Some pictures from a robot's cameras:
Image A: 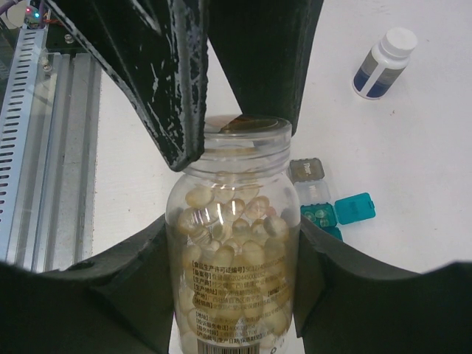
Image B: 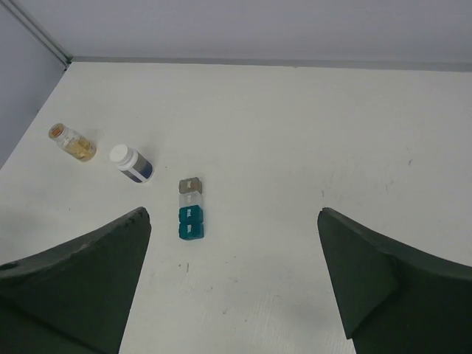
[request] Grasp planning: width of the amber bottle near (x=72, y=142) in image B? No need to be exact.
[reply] 50 mm
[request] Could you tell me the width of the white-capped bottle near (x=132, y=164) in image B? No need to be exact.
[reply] 51 mm
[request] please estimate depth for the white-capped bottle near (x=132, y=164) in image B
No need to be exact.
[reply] 548 mm
